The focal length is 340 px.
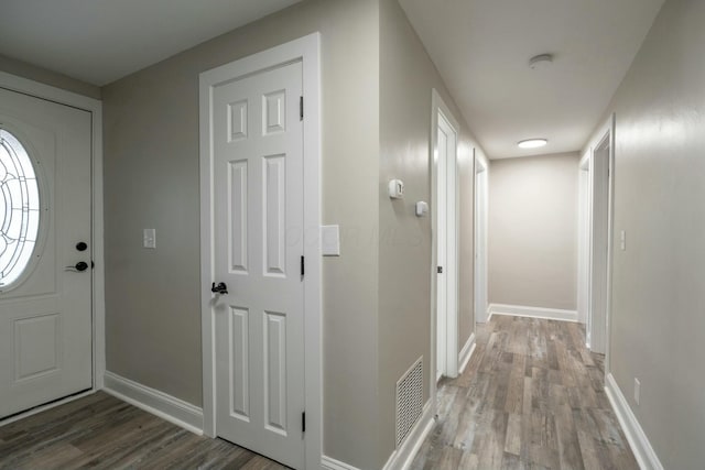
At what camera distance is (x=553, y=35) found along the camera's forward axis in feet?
6.48

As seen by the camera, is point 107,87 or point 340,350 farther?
point 107,87

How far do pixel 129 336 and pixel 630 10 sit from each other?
12.3 feet

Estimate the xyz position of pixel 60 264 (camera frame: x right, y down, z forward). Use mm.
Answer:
(-2169, 221, 2506)

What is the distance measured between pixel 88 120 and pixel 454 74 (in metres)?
2.84

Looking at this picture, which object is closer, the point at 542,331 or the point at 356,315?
the point at 356,315

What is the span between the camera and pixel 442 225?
2990 mm

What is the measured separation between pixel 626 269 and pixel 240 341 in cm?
253

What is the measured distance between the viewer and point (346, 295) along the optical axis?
158 centimetres

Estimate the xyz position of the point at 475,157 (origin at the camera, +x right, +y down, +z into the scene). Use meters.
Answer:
(1.42, -0.89, 3.90)

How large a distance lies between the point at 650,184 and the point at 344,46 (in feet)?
5.97

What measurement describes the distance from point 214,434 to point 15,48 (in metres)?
2.72

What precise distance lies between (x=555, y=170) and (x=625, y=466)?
407cm

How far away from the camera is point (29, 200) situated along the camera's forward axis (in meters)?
2.36

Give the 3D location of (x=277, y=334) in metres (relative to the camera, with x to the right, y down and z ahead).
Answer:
(-0.40, 0.52, 1.79)

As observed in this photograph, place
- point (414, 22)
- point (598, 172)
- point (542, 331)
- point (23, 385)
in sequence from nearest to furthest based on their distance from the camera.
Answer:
point (414, 22) → point (23, 385) → point (598, 172) → point (542, 331)

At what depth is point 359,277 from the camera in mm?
1552

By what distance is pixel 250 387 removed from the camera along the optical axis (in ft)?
6.22

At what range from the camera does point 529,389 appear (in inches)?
108

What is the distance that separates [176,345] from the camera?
2.24 m

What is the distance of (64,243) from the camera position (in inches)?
99.4

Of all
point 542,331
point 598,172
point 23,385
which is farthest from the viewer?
point 542,331

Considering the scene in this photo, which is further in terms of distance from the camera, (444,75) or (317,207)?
(444,75)
